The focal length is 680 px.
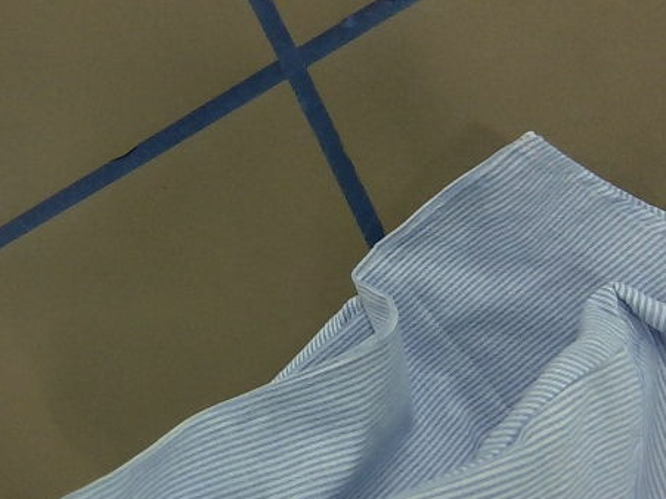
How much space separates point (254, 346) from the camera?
0.330 metres

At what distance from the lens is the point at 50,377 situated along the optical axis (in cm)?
35.6

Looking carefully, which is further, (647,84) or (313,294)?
(313,294)

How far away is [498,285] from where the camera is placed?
297mm

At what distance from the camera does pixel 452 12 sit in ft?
0.998

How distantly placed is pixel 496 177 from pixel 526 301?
2.23 inches

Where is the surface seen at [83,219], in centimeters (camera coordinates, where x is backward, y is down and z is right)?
(-34.7, -1.6, -12.9)

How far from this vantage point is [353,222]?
31.7cm

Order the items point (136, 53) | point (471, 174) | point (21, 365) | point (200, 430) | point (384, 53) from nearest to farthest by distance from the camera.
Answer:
point (200, 430), point (471, 174), point (384, 53), point (136, 53), point (21, 365)

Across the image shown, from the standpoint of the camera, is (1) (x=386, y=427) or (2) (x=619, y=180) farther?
(2) (x=619, y=180)

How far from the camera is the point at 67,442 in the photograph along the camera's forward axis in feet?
1.166

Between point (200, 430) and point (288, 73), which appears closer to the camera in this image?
point (200, 430)

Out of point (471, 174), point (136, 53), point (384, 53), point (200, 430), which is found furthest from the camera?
point (136, 53)

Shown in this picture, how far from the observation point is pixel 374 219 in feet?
1.034

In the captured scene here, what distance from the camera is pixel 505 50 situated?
11.83 inches

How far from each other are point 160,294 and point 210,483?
0.407 feet

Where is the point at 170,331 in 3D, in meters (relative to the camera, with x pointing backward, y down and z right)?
(-0.339, 0.041, -0.082)

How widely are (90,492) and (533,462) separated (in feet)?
0.475

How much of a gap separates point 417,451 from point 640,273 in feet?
0.382

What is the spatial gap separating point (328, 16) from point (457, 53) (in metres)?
0.061

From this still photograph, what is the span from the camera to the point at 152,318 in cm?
34.1

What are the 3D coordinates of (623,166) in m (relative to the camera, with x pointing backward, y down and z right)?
(-0.293, -0.034, 0.120)
